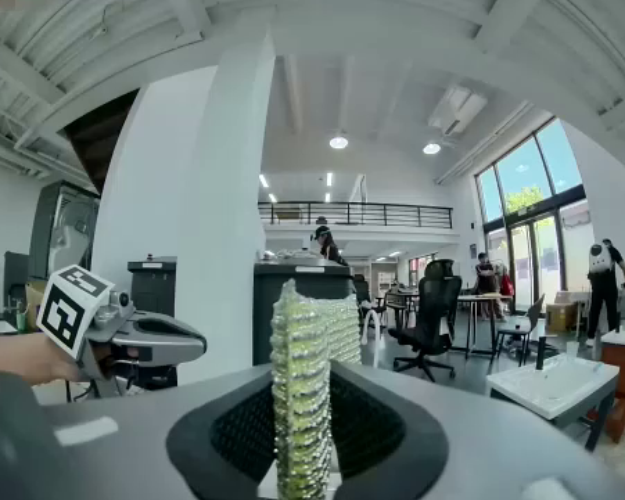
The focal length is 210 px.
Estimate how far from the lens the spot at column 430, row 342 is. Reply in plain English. Roughly 1.55 meters.
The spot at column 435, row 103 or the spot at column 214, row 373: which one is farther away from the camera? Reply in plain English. It's the spot at column 435, row 103.
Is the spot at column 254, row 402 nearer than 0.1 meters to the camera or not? Yes
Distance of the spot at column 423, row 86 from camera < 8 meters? Yes
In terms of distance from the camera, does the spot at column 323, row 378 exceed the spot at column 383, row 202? No
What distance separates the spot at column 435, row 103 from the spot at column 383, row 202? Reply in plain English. That's roughly 3.13 meters.
